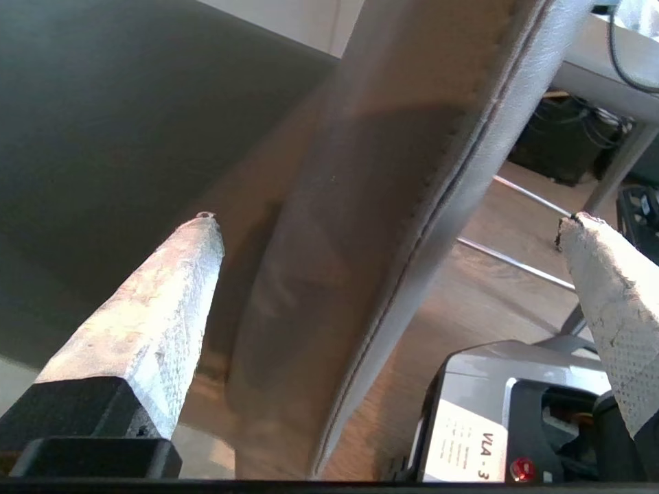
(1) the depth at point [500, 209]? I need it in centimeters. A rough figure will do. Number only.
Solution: 143
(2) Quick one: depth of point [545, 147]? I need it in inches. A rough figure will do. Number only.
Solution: 60
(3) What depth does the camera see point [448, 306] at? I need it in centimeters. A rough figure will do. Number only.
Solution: 108
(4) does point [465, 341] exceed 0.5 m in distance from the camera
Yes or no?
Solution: Yes
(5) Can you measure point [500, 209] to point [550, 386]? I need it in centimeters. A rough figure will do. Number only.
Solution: 89
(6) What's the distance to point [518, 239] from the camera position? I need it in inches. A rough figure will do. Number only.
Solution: 53
